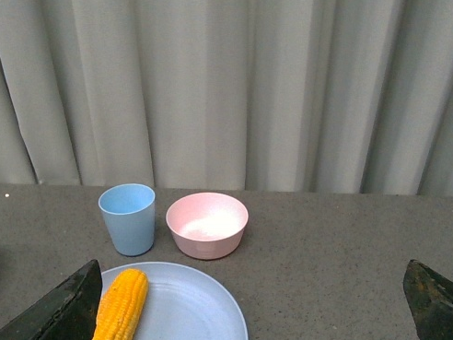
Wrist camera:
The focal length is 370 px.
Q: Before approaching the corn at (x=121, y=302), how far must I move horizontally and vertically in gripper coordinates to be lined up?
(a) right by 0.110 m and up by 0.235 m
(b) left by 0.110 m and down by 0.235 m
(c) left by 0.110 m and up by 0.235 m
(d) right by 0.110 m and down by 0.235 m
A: b
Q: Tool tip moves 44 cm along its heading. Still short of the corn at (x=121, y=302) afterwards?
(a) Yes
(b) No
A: b
